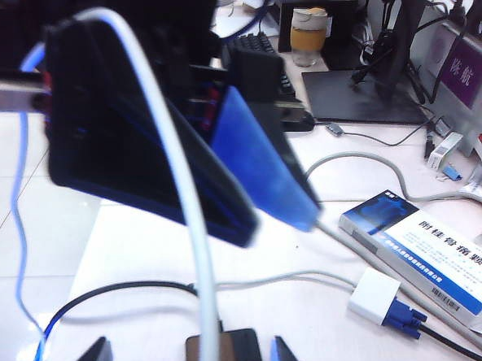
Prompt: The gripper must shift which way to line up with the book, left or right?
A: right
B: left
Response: A

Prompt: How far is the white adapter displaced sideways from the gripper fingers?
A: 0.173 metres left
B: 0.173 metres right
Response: B

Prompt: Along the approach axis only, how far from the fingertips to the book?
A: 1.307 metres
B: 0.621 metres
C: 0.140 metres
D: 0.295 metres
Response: D

